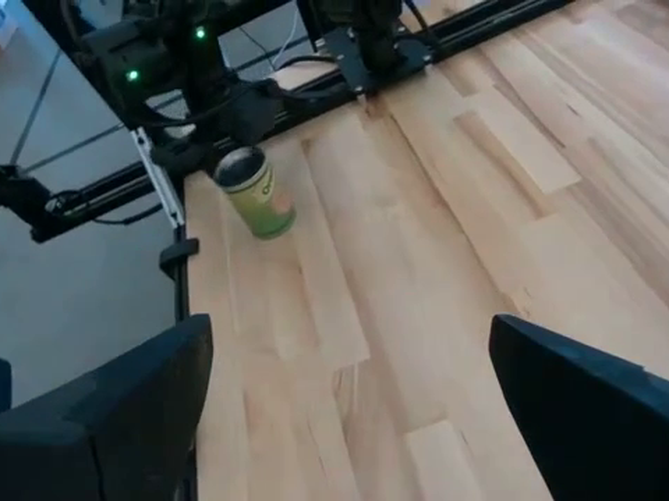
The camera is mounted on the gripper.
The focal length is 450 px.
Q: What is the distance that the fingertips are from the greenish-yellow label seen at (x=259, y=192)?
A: Distance is 43.9 cm.
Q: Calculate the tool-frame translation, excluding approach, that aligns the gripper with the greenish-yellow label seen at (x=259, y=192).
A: Shift 7.7 cm to the left and 6.4 cm down.
